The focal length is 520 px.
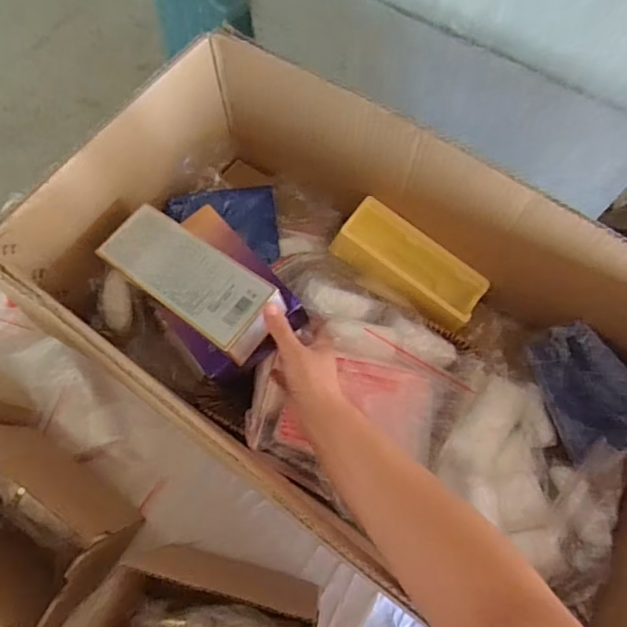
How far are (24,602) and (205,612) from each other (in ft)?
0.66

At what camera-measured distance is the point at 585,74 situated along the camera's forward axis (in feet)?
1.94

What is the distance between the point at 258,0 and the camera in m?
0.81

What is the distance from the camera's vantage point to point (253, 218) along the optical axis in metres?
0.71

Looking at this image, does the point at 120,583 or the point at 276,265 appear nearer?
the point at 120,583

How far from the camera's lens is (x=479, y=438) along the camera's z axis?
1.784 feet

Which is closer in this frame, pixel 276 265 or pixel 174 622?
pixel 174 622

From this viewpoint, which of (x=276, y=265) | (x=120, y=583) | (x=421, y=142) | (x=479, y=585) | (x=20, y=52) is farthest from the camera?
(x=20, y=52)

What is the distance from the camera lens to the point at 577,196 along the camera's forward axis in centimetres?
73.2

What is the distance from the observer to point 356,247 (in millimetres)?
633

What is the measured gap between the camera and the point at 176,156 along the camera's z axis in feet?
2.16

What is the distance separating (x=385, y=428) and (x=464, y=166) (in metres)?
0.28

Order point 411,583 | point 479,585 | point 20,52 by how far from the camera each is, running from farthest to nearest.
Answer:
point 20,52 > point 411,583 > point 479,585

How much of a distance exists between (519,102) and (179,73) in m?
0.42

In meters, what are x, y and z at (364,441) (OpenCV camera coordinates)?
(0.040, 0.100, 0.408)

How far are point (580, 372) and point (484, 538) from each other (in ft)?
1.08

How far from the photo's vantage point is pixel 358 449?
1.335 ft

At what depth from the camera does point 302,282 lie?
2.090 feet

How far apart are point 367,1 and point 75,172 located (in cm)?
45.3

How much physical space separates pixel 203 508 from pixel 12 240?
36.1 centimetres

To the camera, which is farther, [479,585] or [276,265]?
[276,265]

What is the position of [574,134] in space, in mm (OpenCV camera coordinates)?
(335, -231, 666)

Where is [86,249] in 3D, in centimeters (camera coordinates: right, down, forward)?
(-27.0, -7.6, 61.5)
